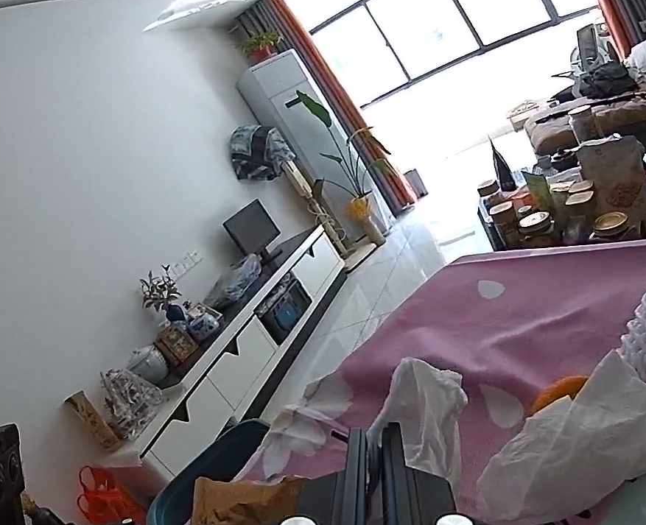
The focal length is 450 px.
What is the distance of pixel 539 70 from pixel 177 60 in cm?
330.0

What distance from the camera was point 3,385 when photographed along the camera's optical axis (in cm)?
141.6

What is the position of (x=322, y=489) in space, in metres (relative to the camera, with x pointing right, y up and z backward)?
(-0.001, -0.055, -0.101)

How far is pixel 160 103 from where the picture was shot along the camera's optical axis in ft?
8.807

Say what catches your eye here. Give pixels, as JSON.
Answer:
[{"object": "white crumpled tissue", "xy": [425, 409]}]

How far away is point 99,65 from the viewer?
7.680ft

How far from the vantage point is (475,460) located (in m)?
0.218

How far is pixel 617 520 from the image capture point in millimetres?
136

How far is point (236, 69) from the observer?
3.485m

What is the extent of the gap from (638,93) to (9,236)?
3.117 m

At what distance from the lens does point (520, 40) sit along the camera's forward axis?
3881mm

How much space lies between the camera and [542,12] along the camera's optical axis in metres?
3.676

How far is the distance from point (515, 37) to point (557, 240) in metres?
3.950

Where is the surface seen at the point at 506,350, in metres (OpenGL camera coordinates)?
(0.122, -0.057, -0.280)

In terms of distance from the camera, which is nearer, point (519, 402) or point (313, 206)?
point (519, 402)

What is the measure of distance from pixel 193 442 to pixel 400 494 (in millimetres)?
1786

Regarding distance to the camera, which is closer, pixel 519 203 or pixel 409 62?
pixel 519 203

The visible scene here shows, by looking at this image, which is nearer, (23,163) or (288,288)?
(23,163)
